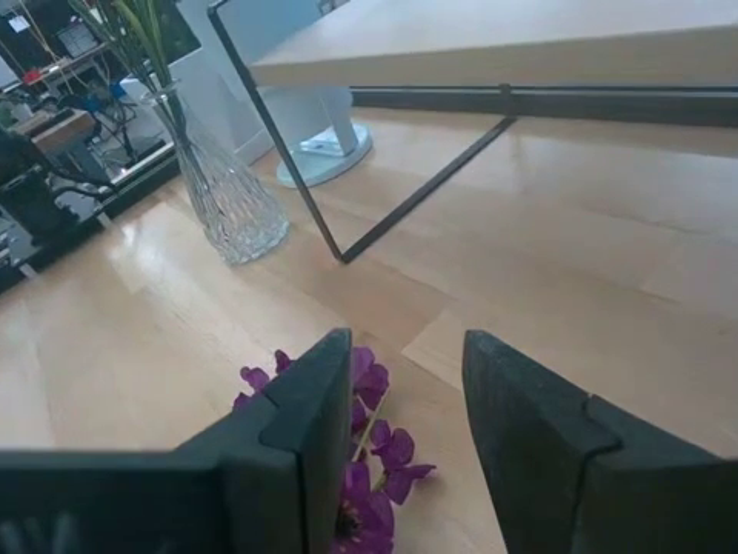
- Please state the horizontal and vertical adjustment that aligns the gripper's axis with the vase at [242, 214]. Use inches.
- Left: 4.3 in, then down: 1.6 in.
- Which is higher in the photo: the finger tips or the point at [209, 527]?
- The finger tips.
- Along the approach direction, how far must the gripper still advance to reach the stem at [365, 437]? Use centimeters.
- ~8.0 cm.
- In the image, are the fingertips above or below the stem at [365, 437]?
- Above.
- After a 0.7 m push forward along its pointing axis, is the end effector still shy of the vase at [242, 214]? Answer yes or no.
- No.
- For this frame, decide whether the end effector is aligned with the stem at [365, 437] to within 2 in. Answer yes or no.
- No.
